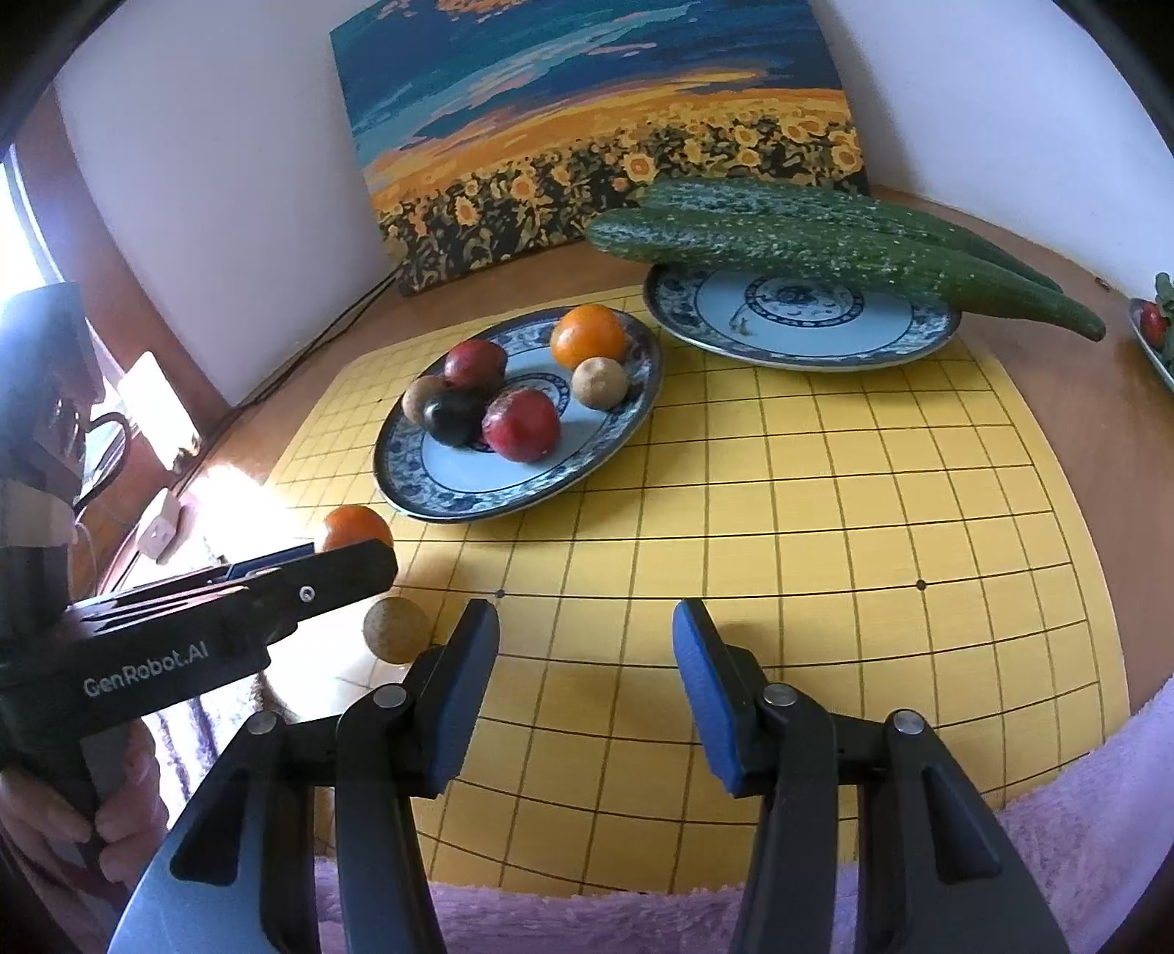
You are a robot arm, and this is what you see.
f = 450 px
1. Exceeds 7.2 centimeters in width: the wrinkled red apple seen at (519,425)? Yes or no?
no
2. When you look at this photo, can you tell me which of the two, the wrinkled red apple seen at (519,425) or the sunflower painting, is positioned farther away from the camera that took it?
I think the sunflower painting.
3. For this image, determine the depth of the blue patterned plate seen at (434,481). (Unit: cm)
It's 20.1 centimeters away.
